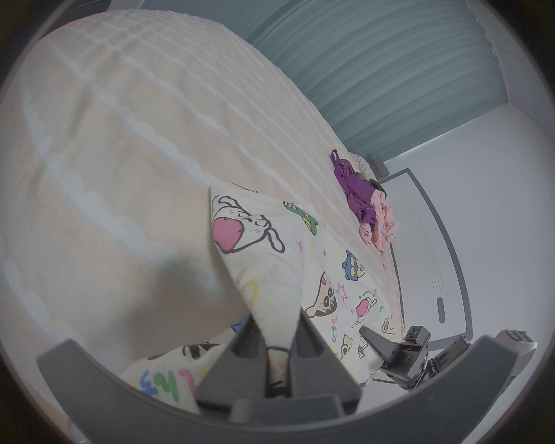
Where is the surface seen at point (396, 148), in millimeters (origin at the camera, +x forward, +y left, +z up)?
(1281, -1320, 818)

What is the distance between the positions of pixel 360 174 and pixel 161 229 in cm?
79.9

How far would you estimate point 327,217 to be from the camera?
28.0 cm

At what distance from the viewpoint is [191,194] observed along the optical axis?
110mm

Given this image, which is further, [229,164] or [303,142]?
[303,142]

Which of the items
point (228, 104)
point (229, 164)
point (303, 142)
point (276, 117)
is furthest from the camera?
point (303, 142)

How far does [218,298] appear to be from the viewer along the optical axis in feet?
0.320

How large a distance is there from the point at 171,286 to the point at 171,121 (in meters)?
0.150

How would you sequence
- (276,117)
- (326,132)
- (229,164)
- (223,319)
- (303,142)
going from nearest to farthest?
(223,319), (229,164), (276,117), (303,142), (326,132)

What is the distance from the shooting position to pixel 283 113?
0.342 m

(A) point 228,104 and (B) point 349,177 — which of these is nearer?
(A) point 228,104

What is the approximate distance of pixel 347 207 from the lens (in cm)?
41.8

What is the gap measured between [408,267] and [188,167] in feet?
4.031

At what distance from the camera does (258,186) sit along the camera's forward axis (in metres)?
0.170

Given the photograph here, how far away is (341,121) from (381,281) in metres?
1.379

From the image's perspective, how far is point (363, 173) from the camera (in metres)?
1.016

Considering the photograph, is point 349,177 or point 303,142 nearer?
point 303,142

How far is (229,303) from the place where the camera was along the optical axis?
0.101m

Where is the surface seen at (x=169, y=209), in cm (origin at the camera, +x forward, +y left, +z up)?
(9.4, 7.7, 0.9)

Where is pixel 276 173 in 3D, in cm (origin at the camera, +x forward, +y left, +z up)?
(20.8, 0.0, 6.9)

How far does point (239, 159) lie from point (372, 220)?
1.790 feet

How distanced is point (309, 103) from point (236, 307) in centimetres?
107.1

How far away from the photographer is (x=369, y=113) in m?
1.053
